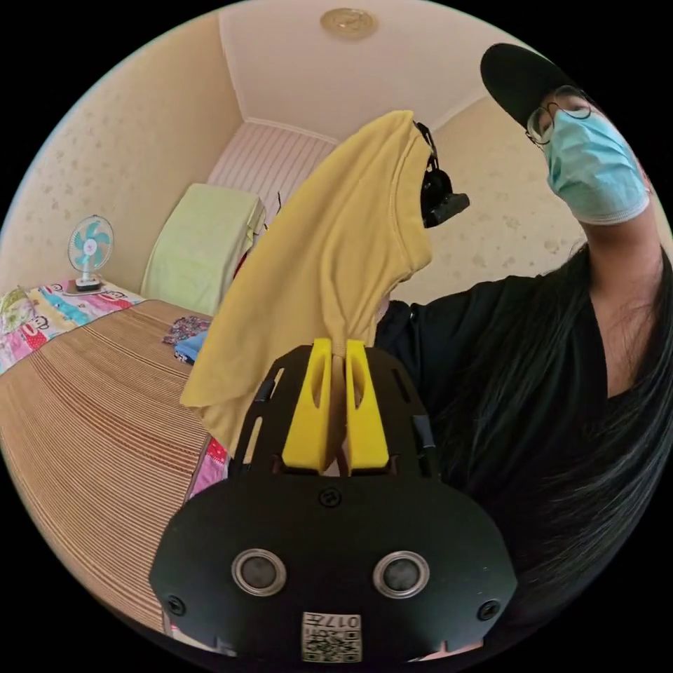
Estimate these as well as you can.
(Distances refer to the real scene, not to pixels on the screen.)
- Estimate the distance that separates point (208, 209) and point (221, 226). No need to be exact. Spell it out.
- thirty-one centimetres
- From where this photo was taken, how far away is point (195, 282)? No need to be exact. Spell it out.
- one hundred eighty-five centimetres
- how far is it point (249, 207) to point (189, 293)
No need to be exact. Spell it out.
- one hundred twenty-seven centimetres
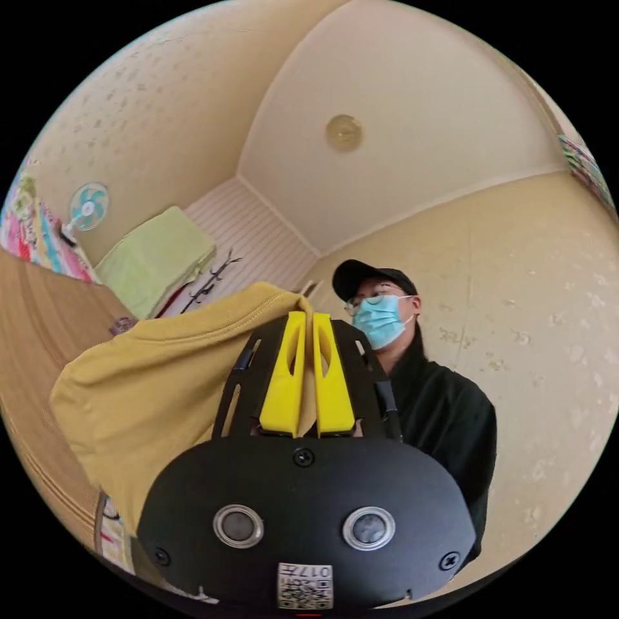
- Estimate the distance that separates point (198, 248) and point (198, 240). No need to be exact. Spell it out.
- thirteen centimetres
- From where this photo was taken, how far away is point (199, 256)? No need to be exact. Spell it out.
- two hundred twenty-seven centimetres
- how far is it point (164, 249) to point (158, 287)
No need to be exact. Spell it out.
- fifty-five centimetres
